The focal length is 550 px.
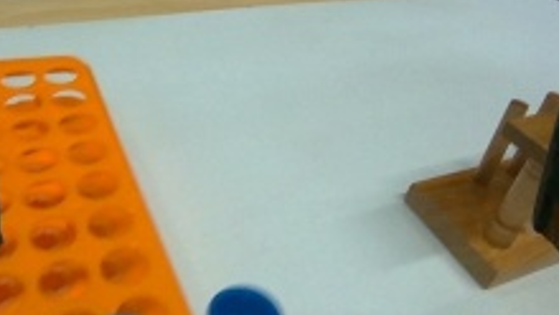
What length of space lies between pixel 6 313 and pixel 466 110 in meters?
0.36

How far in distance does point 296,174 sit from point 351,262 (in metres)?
0.07

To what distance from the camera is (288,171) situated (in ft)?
1.13

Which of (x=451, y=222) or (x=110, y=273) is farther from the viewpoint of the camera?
(x=451, y=222)

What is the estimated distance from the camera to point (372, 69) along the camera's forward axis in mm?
466

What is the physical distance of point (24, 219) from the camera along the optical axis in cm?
21.2

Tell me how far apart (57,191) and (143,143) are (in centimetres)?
10.8

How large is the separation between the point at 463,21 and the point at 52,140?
464 millimetres

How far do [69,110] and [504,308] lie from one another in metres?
0.24

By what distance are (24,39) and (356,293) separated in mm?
297

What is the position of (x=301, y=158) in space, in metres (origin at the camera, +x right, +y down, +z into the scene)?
(0.013, 0.000, 0.357)

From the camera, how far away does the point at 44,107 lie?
0.27 metres

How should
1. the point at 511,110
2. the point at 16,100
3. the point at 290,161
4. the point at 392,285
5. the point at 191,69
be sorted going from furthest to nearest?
the point at 191,69 → the point at 290,161 → the point at 511,110 → the point at 392,285 → the point at 16,100

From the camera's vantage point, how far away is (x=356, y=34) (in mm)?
511

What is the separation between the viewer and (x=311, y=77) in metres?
0.44

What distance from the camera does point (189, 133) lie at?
1.155 ft

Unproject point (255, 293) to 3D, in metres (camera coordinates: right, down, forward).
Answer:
(-0.006, 0.030, 0.126)

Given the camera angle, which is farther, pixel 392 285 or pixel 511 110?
pixel 511 110

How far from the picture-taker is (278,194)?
12.86 inches

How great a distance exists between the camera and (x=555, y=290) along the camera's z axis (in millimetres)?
318

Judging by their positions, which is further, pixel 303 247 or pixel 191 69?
pixel 191 69

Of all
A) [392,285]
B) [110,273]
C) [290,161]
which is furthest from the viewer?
[290,161]

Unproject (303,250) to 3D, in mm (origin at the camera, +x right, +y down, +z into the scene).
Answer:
(12, 48, 299)
